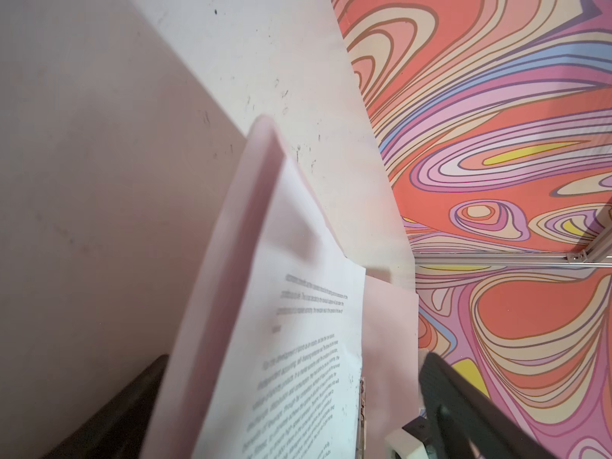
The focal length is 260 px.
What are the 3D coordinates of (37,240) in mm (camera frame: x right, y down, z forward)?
(-72, 3, 66)

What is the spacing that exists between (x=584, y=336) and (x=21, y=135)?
1063 mm

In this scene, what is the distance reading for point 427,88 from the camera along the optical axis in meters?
0.41

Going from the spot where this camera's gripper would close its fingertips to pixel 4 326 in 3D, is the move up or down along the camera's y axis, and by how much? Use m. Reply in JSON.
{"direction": "up", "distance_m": 0.027}

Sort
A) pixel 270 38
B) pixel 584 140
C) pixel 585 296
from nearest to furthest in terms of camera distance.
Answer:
pixel 270 38
pixel 584 140
pixel 585 296

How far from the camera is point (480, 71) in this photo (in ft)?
1.24

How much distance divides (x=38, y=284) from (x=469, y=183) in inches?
27.03

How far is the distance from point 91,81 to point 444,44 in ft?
1.36

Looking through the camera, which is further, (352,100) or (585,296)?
(585,296)

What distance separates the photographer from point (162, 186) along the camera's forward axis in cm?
9.7

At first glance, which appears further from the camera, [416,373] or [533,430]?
[533,430]

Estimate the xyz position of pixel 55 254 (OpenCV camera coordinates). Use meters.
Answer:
(-0.070, 0.006, 0.069)

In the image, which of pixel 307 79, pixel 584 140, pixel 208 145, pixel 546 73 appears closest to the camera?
pixel 208 145

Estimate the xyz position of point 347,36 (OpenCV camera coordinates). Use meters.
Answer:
(0.056, -0.246, 0.350)

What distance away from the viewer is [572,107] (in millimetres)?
409

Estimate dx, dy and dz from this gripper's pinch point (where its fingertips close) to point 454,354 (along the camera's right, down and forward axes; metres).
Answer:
(0.456, 0.304, 0.713)

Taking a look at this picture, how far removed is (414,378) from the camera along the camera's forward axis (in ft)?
1.32

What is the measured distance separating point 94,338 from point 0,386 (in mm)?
20

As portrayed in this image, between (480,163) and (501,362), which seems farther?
(501,362)

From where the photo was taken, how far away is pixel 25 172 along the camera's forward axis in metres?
0.06

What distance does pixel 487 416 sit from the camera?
6.8cm

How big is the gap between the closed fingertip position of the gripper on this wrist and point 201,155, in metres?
0.09

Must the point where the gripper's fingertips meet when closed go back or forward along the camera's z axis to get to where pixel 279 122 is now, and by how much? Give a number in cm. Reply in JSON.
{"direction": "forward", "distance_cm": 8.2}

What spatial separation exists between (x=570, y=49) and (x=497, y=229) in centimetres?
49.1

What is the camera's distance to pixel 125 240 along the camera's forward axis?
3.34 inches

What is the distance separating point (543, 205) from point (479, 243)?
222 millimetres

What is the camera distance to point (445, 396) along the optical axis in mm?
82
